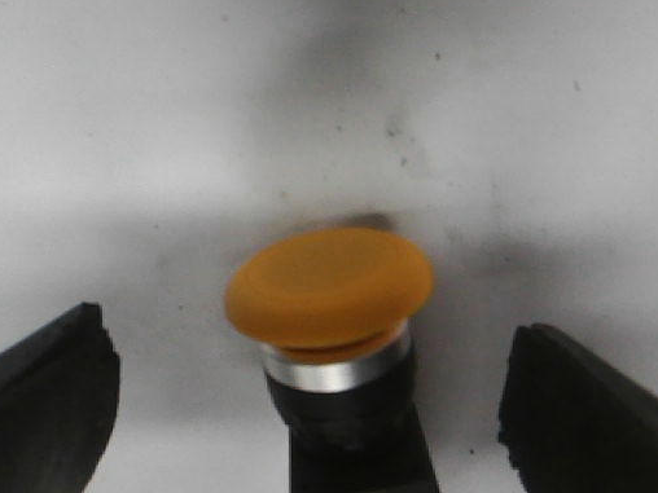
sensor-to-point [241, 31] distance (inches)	5
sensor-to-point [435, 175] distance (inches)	5
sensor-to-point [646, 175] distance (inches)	5
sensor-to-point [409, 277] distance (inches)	4
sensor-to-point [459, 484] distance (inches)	6
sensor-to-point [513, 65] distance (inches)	5
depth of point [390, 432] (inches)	5
